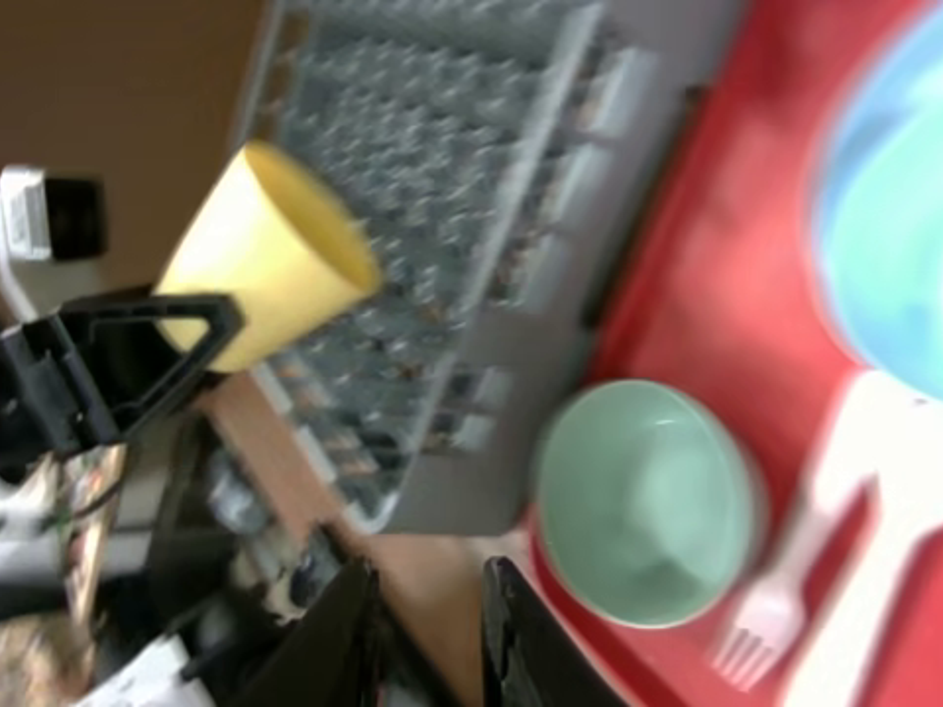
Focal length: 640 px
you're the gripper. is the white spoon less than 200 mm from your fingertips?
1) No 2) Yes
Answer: 1
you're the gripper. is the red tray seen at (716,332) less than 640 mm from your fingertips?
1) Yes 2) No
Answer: 1
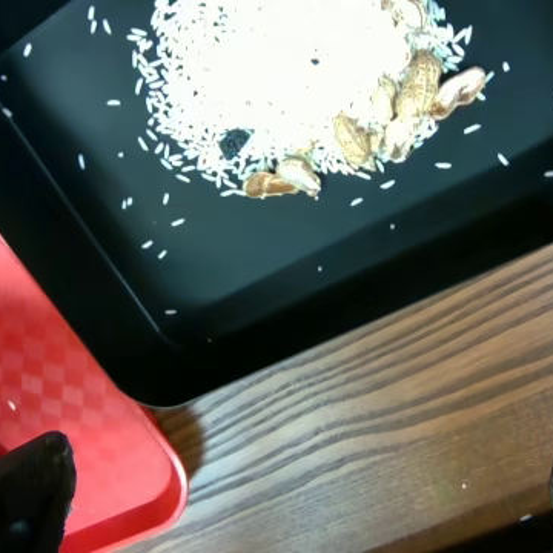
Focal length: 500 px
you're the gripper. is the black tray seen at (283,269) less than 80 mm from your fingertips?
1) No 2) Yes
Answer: 1
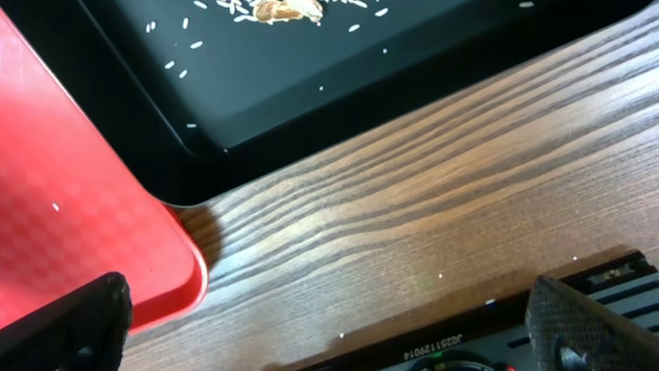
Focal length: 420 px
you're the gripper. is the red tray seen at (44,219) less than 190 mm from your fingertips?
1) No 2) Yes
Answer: 1
